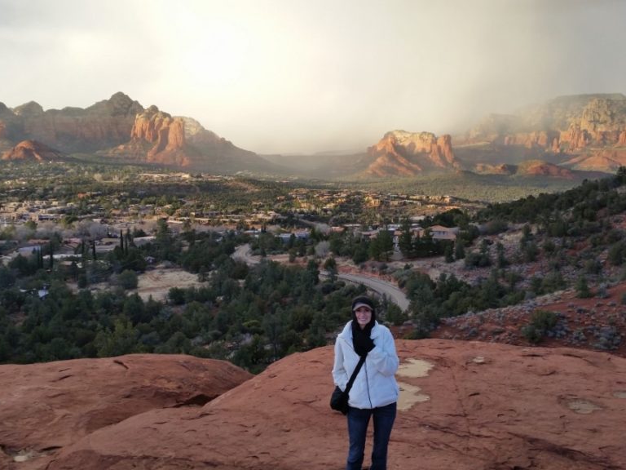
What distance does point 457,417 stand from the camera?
7101 millimetres

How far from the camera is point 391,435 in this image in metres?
6.64

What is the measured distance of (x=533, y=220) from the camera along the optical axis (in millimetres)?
43876

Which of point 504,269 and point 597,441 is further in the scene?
point 504,269

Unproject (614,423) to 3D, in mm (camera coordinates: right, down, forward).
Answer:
(4012, 2516, 6691)

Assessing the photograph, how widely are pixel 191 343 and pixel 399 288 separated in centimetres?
1769

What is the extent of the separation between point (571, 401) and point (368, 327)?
4.26 m

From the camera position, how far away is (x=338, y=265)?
4825cm

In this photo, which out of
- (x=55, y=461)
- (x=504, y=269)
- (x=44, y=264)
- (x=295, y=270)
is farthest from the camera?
(x=44, y=264)

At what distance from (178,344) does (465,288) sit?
16.9 m

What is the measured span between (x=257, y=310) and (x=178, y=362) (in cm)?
2153

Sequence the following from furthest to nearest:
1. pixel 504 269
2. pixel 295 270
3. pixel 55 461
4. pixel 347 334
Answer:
pixel 295 270 > pixel 504 269 > pixel 55 461 > pixel 347 334

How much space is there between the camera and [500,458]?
19.7 feet

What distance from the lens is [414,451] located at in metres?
6.18

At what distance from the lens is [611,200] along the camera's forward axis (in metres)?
36.7

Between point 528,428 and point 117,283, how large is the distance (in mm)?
43134

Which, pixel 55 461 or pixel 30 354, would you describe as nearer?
pixel 55 461

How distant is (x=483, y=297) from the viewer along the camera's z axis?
86.9 feet

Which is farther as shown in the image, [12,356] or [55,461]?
[12,356]

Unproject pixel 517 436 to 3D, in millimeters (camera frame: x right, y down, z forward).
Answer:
(2643, 2592, 6476)

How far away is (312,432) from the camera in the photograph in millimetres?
6761

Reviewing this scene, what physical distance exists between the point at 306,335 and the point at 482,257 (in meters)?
19.0

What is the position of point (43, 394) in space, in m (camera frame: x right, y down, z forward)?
(-4.41, 2.61, 8.23)
